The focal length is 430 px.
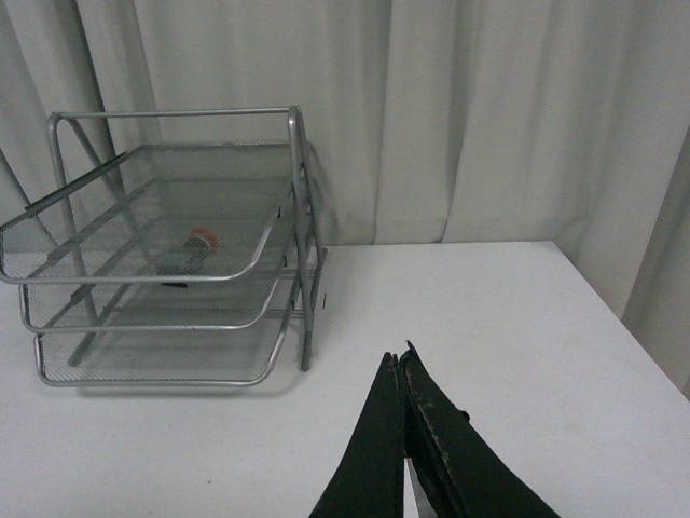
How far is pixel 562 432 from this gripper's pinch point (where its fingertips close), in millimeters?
386

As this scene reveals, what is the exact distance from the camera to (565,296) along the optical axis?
583 millimetres

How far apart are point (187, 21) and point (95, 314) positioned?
1.242 feet

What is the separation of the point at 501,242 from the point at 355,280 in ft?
0.852

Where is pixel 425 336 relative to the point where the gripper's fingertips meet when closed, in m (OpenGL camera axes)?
(0.090, -0.066, -0.427)

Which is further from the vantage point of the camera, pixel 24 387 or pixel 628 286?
pixel 628 286

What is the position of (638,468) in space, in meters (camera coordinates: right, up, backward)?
(0.254, -0.177, -0.368)

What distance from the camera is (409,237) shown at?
2.287 feet

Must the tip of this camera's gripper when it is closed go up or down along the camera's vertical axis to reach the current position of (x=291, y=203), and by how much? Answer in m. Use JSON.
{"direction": "up", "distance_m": 0.094}

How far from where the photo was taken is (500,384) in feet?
1.500

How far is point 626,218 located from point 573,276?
0.111 m

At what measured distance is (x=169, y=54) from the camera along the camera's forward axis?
0.557 m

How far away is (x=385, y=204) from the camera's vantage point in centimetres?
66.0

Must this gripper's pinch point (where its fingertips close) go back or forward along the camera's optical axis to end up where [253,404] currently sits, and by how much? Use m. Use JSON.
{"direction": "forward", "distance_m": 0.344}

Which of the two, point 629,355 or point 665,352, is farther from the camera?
point 665,352

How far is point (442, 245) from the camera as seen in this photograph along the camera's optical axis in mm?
705

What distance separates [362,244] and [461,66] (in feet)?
0.978

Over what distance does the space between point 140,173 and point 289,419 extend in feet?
1.371

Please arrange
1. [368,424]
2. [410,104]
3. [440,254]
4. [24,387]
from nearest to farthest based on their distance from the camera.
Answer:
[368,424] → [24,387] → [410,104] → [440,254]

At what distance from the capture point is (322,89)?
1.870ft

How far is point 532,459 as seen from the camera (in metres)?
0.382

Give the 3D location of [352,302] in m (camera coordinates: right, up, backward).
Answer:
(0.009, -0.052, -0.588)

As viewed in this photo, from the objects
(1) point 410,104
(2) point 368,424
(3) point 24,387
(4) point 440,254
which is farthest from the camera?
(4) point 440,254

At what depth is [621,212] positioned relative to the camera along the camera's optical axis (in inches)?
24.02

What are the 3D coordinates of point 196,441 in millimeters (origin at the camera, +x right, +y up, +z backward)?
(-142, -170, -408)

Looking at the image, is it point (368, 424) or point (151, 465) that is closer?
point (368, 424)

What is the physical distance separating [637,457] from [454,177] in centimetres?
41.1
